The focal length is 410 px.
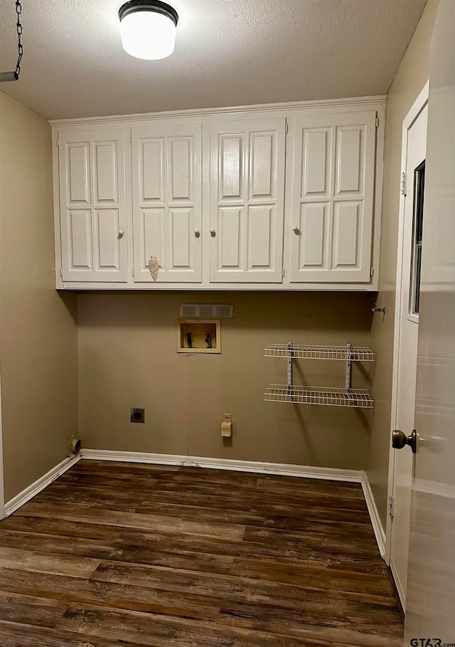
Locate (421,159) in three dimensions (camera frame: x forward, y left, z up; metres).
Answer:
(1.62, -0.77, 0.64)

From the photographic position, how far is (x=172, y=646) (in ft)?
5.02

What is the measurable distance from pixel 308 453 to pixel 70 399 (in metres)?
1.81

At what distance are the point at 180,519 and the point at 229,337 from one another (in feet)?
4.04

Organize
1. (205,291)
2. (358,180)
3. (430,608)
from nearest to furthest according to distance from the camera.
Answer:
(430,608), (358,180), (205,291)

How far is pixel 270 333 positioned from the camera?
294 cm

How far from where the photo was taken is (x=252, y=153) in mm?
2541

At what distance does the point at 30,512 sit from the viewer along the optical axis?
2443mm

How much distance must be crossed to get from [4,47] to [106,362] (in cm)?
201

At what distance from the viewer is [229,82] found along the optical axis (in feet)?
7.35

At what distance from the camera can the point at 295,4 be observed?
1.62 metres

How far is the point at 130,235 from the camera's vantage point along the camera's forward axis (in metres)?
2.73

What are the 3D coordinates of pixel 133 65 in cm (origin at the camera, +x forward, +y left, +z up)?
(205, 47, 129)

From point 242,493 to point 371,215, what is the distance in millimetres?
1933

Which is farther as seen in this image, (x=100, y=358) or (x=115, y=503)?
(x=100, y=358)

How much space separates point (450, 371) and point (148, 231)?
2326 millimetres

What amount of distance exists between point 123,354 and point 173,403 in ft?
1.76

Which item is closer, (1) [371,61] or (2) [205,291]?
(1) [371,61]

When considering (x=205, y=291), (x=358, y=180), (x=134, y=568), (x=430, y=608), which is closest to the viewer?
(x=430, y=608)

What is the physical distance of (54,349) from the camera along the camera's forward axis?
2863 mm

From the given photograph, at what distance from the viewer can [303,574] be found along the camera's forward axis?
193cm

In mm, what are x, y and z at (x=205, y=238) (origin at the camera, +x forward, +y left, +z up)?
(2654, 140, 551)

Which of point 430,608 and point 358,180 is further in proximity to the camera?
point 358,180
